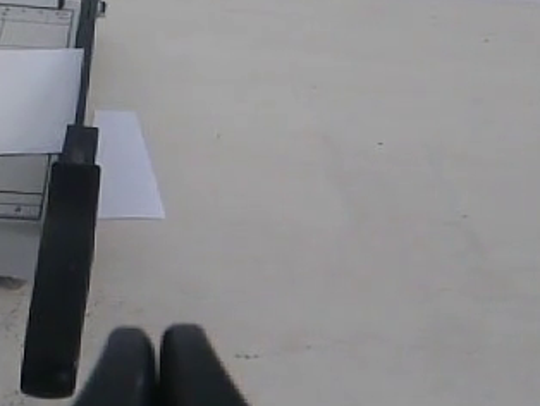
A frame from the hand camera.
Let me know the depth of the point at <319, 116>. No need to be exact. 529 millimeters
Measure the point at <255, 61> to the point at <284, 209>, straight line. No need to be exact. 162 millimeters
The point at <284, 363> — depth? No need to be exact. 364 millimeters
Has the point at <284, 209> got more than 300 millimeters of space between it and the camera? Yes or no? Yes
